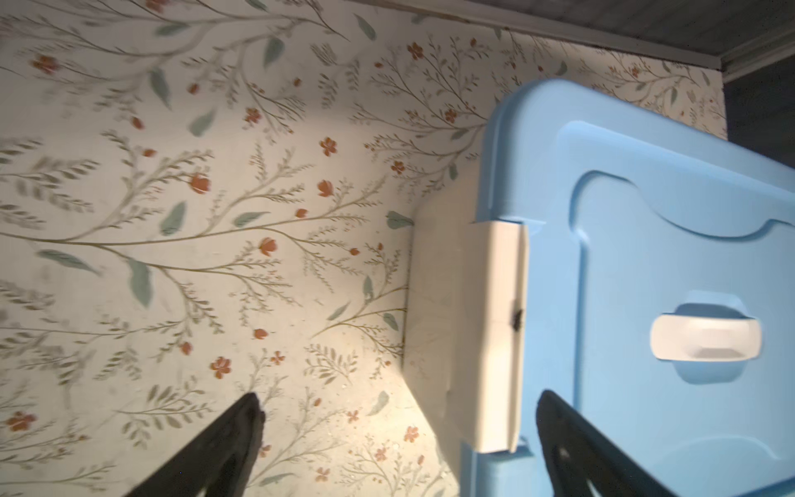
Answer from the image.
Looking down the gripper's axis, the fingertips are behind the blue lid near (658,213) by 0.088 meters.
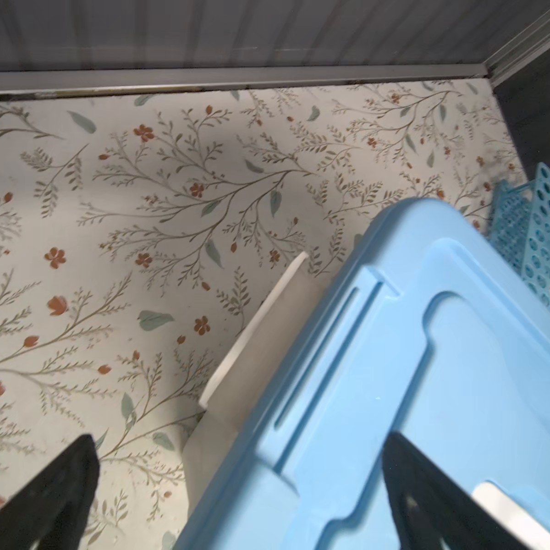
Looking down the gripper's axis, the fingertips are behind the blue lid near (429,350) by 0.061 meters.
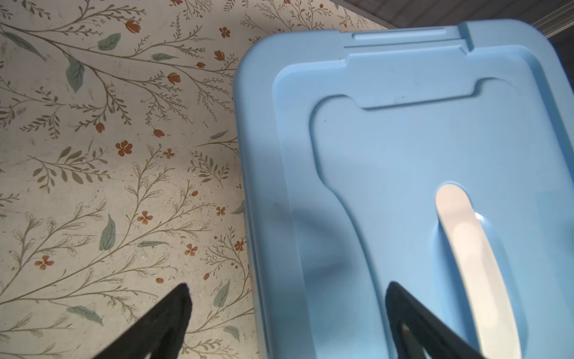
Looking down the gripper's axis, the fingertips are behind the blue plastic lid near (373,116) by 0.073 meters.
